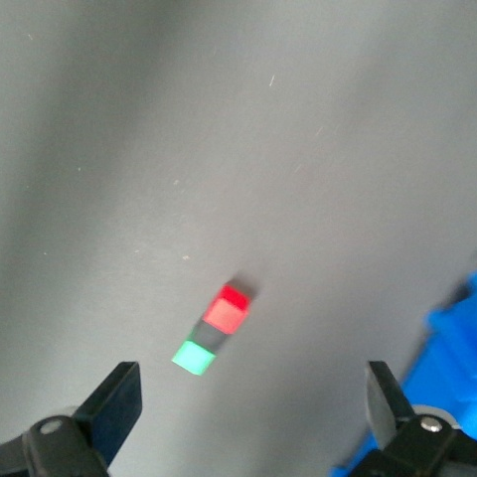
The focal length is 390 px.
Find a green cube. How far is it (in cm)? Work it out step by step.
Position in the image: (192, 357)
Edges: (187, 369), (200, 346)
Size in pixels = sqrt((200 - 187)^2 + (369 - 346)^2) = 26 px
Actual size ≈ 3.2 cm
Depth = focal length * actual size / size in pixels = 390 * 3.2 / 26 = 48.0 cm
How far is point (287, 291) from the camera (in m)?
0.456
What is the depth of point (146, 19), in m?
0.375
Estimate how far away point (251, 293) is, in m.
0.458
